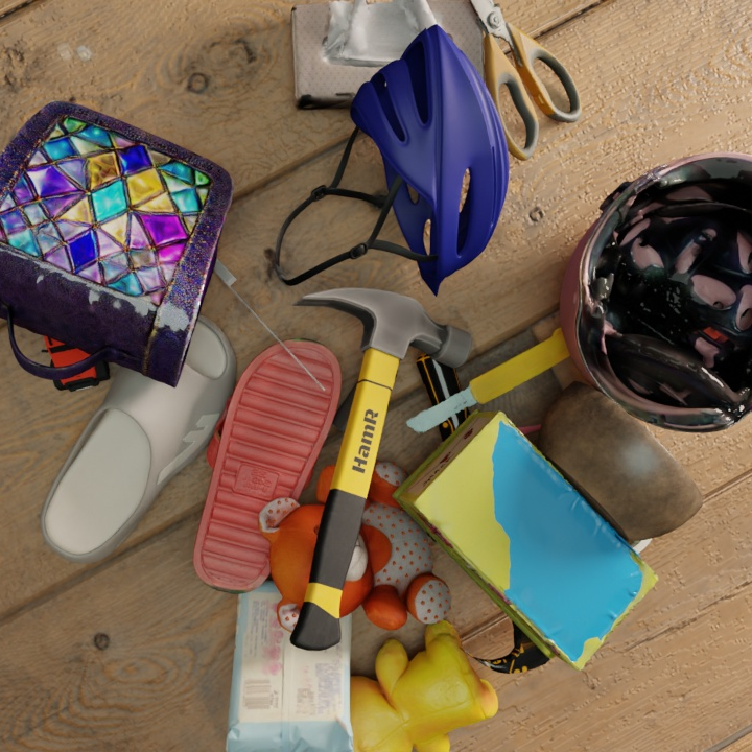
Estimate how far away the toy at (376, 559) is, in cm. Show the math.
Edge pixels: (260, 510), (450, 609)
Real span across the view ≈ 19.6 cm
Apparent span = sqrt((450 - 260)^2 + (609 - 510)^2) = 214 px
Focal length ≈ 960 px
Depth = focal length * real span / apparent span = 960 * 19.6 / 214 = 87.9 cm
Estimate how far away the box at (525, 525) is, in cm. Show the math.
Edge pixels: (439, 444), (615, 625)
Real span across the view ≈ 23.0 cm
Apparent span = sqrt((615 - 439)^2 + (625 - 444)^2) = 252 px
Depth = focal length * real span / apparent span = 960 * 23.0 / 252 = 87.6 cm
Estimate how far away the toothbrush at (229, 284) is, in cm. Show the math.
Edge pixels: (215, 264), (325, 388)
Real span across the view ≈ 15.3 cm
Apparent span = sqrt((325 - 215)^2 + (388 - 264)^2) = 166 px
Depth = focal length * real span / apparent span = 960 * 15.3 / 166 = 88.5 cm
